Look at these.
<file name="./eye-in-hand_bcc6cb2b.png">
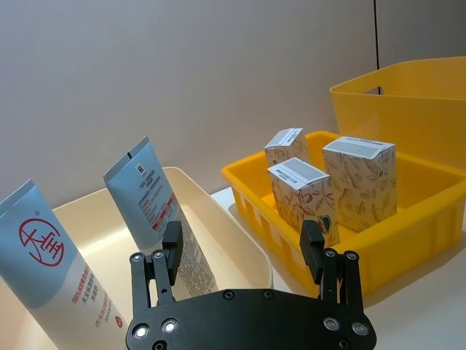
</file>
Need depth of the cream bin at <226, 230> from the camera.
about 30.5 cm
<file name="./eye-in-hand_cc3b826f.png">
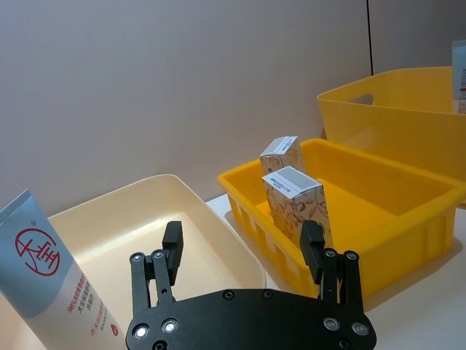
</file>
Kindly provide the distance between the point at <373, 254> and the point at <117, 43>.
about 40.1 cm
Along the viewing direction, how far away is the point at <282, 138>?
about 39.2 cm
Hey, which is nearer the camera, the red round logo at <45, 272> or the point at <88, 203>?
the red round logo at <45, 272>
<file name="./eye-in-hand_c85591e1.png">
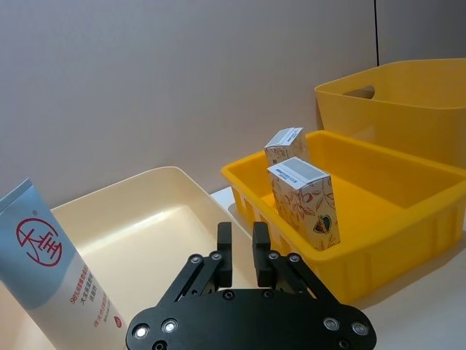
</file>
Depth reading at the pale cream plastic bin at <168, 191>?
about 47.2 cm
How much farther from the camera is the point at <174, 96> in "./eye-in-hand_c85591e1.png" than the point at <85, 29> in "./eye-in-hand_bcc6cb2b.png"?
6.8 cm
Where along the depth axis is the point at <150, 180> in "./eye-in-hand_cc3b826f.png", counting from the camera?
about 46.1 cm
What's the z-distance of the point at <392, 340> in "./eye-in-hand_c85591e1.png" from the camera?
about 21.7 cm
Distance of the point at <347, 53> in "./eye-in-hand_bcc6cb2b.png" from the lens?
about 53.3 cm
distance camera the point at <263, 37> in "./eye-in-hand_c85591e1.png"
about 46.3 cm
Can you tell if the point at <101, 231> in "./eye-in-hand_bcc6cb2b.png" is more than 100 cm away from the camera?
no
